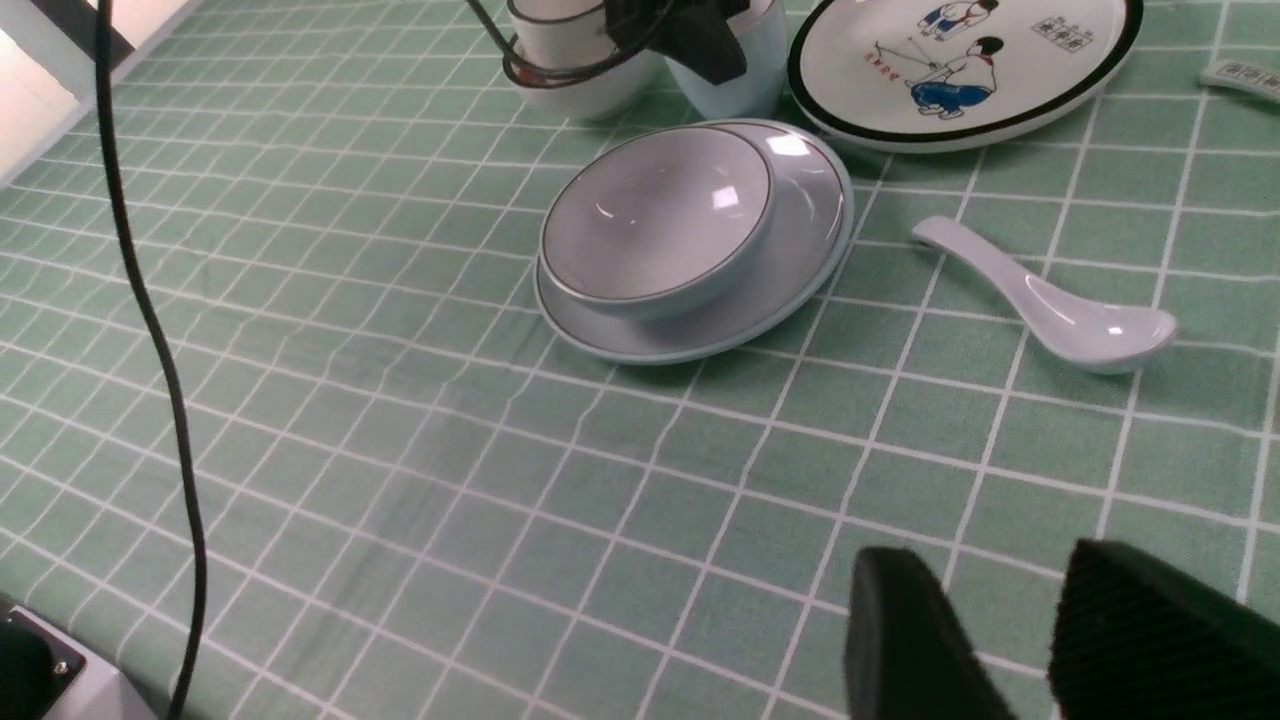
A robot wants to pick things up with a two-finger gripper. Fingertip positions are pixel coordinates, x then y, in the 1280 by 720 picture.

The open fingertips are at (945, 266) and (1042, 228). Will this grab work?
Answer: No

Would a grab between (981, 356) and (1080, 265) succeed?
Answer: Yes

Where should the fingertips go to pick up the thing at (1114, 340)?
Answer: [[989, 331], [1056, 273]]

